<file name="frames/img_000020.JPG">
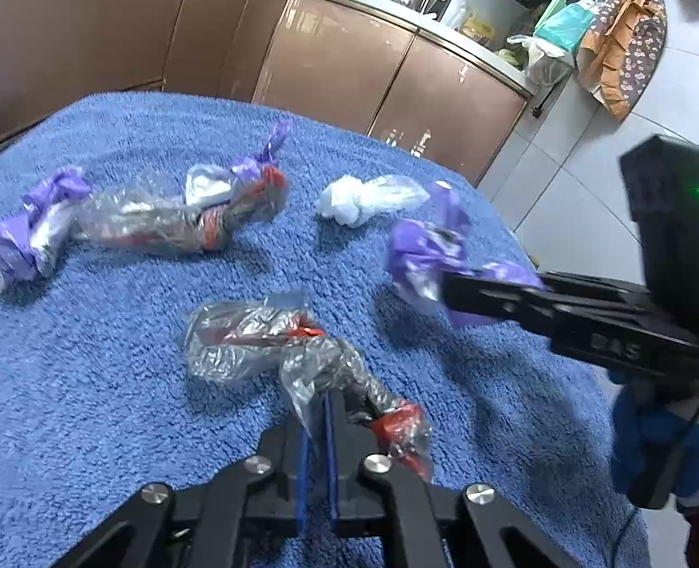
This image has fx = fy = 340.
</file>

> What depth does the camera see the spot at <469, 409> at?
Approximately 16.2 cm.
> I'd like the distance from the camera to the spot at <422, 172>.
Estimated at 42.0 cm.
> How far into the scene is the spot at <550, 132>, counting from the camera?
Approximately 84.7 cm.
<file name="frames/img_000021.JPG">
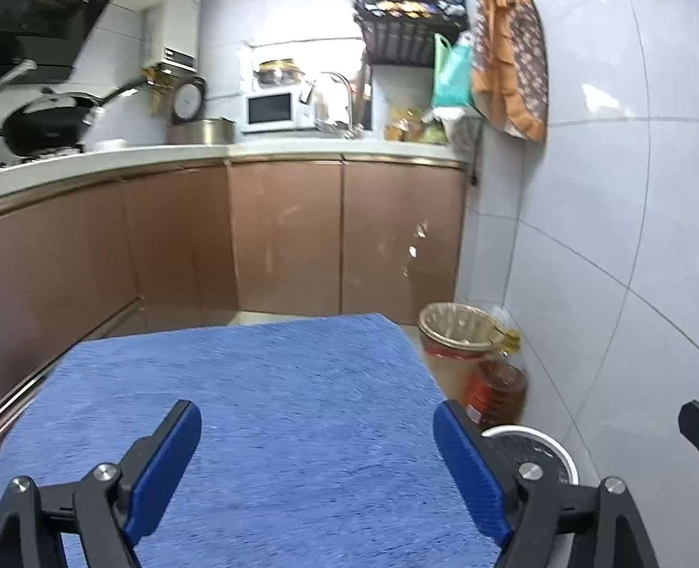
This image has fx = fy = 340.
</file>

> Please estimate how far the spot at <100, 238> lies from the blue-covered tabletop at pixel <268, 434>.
My estimate is 60.1 cm.
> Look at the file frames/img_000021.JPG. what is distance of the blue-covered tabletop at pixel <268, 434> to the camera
32.5 cm.
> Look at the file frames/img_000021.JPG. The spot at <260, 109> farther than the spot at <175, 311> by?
Estimated 65.9 cm.
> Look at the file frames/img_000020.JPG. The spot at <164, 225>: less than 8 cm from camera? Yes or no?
No
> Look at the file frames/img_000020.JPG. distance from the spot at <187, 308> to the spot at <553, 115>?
My estimate is 112.8 cm.
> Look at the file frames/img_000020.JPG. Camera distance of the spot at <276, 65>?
It's about 98.6 cm away.
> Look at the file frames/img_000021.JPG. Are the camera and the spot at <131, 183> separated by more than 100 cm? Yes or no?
No
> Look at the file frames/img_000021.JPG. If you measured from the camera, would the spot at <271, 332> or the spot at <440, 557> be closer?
The spot at <440, 557> is in front.
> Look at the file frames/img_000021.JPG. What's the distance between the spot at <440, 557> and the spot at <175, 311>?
It's about 96.7 cm.
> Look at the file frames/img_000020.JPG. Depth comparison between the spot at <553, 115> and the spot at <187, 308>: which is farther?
Probably the spot at <553, 115>.
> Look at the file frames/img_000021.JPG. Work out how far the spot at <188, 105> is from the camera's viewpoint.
Depth: 145.9 cm.
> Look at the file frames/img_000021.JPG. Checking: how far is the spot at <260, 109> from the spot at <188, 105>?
Roughly 39.7 cm in a straight line.
